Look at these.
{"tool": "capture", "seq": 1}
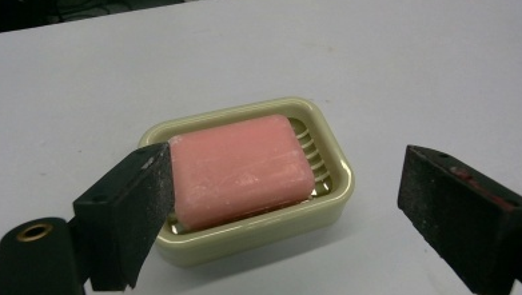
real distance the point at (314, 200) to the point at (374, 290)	6.5 centimeters
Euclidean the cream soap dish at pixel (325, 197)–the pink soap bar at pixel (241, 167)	5.1 centimeters
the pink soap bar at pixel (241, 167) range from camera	15.8 centimeters
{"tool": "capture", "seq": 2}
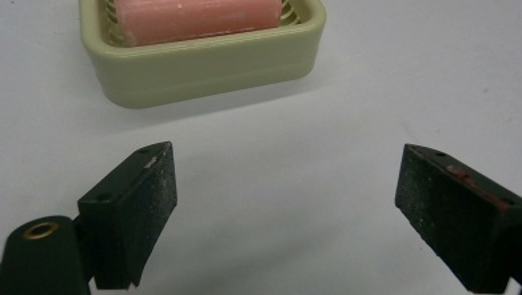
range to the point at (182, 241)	12.0 centimeters
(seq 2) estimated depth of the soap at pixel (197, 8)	12.9 centimeters
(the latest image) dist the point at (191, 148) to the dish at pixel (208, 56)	4.5 centimeters
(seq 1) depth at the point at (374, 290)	17.1 centimeters
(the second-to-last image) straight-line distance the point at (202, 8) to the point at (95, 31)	11.2 centimeters
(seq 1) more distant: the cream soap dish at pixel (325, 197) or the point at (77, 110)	The point at (77, 110)
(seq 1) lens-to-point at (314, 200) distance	16.4 centimeters
